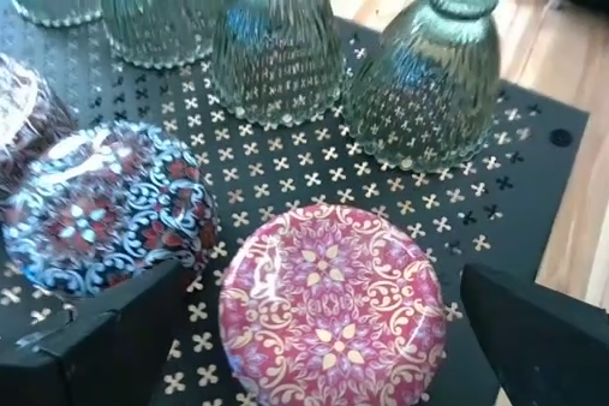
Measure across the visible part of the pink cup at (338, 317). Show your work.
Real span ≈ 5.8 cm
Opposite edges: (219, 317), (445, 317)
Span in pixels = 445 - 219 = 226 px
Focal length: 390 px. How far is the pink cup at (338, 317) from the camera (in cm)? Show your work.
Depth = focal length × real span / span in pixels = 390 × 5.8 / 226 = 10.0 cm
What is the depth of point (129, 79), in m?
0.187
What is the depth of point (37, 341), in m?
0.064
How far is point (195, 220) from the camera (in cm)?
11.3
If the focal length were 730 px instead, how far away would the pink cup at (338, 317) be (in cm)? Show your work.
Depth = focal length × real span / span in pixels = 730 × 5.8 / 226 = 18.7 cm
